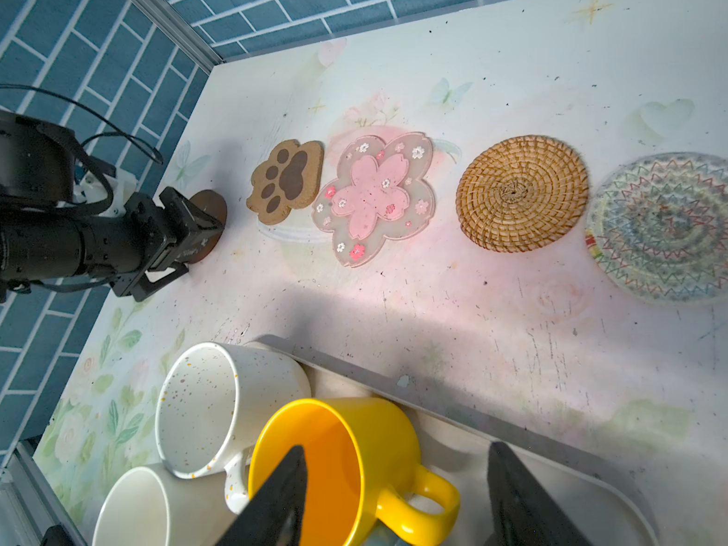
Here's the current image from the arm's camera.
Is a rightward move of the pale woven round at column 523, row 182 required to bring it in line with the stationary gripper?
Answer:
no
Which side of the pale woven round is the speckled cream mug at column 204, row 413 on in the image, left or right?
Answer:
left
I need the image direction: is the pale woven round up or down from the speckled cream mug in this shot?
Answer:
up
